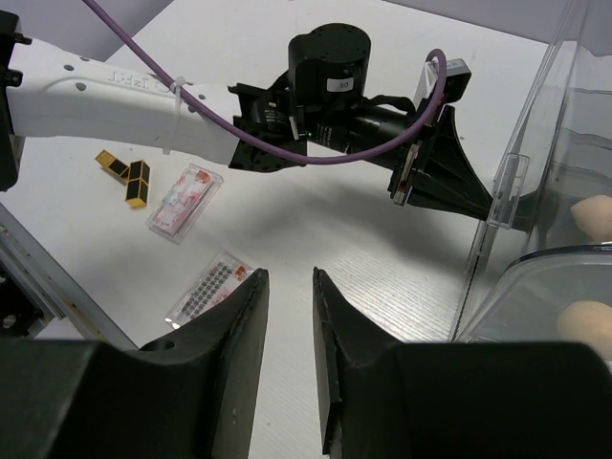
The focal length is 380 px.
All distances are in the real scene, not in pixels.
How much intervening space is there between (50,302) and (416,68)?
654 millimetres

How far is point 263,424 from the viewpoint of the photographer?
0.403 m

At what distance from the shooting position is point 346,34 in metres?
0.322

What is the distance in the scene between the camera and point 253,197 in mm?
540

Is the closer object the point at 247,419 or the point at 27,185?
the point at 247,419

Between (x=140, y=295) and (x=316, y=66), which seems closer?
(x=316, y=66)

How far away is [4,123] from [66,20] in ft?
2.017

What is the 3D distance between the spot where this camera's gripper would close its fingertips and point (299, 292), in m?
0.316

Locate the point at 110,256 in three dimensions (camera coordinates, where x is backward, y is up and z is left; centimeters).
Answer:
(-54.5, -3.2, 28.7)

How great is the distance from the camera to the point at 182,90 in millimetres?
326

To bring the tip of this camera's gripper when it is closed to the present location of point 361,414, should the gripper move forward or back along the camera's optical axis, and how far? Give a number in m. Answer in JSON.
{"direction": "back", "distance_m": 0.095}

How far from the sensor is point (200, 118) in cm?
33.5

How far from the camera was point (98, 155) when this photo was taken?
0.615 m

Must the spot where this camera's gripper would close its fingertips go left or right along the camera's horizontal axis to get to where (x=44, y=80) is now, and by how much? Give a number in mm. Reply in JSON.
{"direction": "left", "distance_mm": 188}

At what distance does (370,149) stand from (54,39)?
0.734 metres

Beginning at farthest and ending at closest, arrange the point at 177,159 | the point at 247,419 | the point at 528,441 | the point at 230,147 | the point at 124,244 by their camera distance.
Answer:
the point at 177,159, the point at 124,244, the point at 230,147, the point at 247,419, the point at 528,441

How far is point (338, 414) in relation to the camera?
0.058 metres

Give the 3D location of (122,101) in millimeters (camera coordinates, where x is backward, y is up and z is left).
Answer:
(-305, 110, 151)

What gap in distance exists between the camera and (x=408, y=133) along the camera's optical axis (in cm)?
33.5

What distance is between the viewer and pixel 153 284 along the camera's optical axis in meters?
0.509

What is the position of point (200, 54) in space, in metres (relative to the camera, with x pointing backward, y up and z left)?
(-0.718, 0.350, 0.205)

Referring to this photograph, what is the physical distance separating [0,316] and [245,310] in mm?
597

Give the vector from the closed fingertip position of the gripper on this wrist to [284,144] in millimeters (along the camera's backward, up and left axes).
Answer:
(-220, 106, 15)

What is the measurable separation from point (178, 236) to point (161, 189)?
101 millimetres

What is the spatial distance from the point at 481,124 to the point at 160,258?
1.593 ft

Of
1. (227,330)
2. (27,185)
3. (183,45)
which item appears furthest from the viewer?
(183,45)
